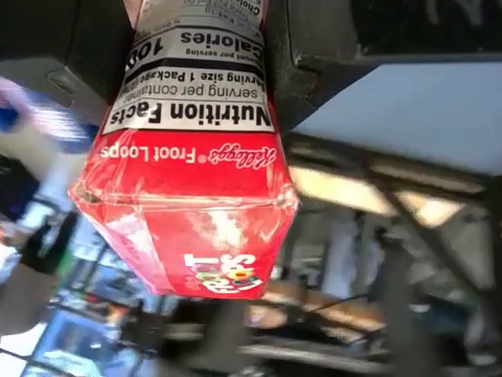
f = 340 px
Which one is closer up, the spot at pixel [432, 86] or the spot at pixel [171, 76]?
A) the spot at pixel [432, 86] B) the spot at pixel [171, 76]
B
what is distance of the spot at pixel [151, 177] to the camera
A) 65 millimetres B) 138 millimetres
A
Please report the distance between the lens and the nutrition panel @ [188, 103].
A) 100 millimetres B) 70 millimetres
B
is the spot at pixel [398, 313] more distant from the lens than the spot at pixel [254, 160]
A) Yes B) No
A
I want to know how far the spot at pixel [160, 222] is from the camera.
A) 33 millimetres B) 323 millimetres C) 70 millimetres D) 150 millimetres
C
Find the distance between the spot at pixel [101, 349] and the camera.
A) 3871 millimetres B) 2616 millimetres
A
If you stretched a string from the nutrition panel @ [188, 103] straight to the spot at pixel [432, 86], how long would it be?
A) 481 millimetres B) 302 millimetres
A
